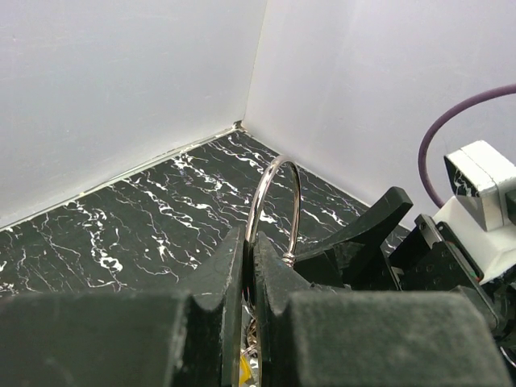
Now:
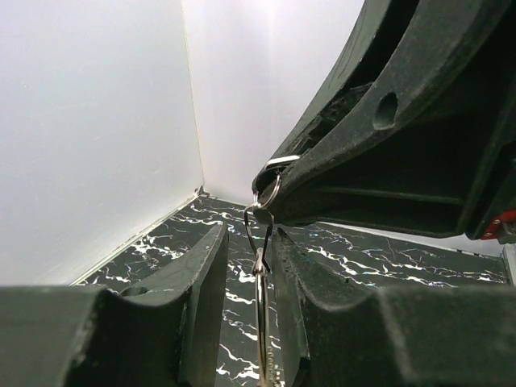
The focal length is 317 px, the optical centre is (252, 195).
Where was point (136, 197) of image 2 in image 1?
[184, 116]
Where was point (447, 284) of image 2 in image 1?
hidden
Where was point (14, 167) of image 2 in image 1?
[96, 63]
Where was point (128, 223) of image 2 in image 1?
[171, 137]
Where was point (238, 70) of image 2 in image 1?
[315, 23]
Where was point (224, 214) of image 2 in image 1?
[257, 154]
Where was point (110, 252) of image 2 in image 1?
[151, 158]
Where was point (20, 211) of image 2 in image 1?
[92, 104]
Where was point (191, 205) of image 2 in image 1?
[228, 137]
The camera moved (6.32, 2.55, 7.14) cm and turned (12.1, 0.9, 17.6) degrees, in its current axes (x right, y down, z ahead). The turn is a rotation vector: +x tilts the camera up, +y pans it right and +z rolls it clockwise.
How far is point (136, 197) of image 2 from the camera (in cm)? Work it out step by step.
In image 1: (184, 116)
Lens distortion: small
With the camera's turn undone = (184, 116) rotated by (-12.1, -0.9, -17.6) degrees = (170, 208)
Shift in x = 170 - 136 = 34 px
Pixels from centre = 170 - 252 = -82 px
Depth = (focal length × move right - pixels from centre × move ahead) / shift = (317 × 6.32 - (-82) × 7.14) / 34 = (2003.44 - (-585.48)) / 34 = 2588.92 / 34 = 76.1 cm
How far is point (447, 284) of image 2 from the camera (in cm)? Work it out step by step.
In image 1: hidden, so can't triangulate
Estimated depth ≈ 54.3 cm
